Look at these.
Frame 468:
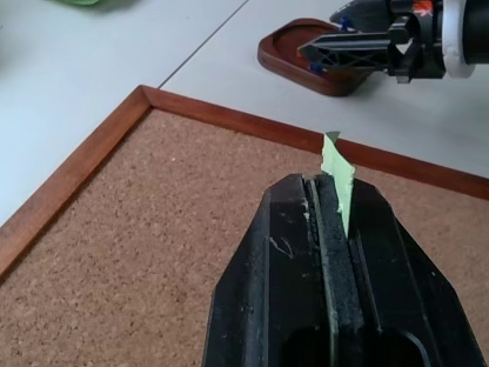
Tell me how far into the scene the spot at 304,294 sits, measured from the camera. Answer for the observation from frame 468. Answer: 6.1 cm
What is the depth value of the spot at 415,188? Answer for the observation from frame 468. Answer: 28.4 cm
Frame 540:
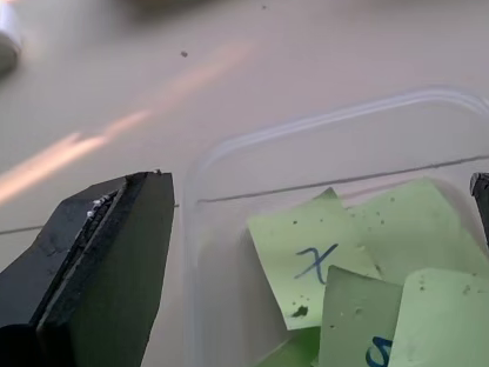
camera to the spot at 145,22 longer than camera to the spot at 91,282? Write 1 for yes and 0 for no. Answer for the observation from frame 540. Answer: 1
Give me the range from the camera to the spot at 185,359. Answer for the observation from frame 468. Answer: 19.3 cm
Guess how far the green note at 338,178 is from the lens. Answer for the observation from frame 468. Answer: 7.9 cm
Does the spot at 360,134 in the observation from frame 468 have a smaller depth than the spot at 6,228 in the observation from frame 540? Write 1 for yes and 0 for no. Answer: 0
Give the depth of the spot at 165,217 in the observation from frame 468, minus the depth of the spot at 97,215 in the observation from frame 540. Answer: 17.0 cm
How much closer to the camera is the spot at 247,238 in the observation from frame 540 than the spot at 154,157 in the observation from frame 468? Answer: 4.1 cm
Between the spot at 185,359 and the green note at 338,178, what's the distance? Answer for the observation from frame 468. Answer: 14.0 cm
